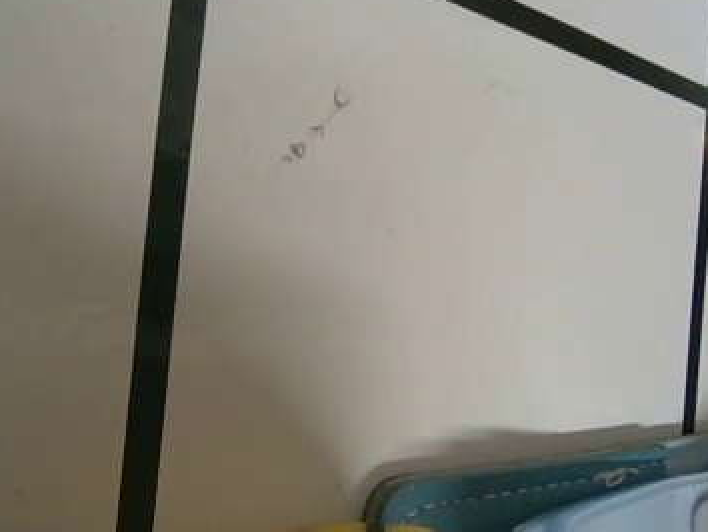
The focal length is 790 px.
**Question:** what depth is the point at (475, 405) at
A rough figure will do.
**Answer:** About 11 cm from the camera.

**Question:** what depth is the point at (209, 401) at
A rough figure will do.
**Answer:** About 8 cm from the camera.

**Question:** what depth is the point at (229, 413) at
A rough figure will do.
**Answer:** About 9 cm from the camera.

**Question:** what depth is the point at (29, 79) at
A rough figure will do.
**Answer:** About 7 cm from the camera.

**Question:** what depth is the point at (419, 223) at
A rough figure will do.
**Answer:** About 10 cm from the camera.

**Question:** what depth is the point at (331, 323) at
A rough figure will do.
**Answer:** About 9 cm from the camera.

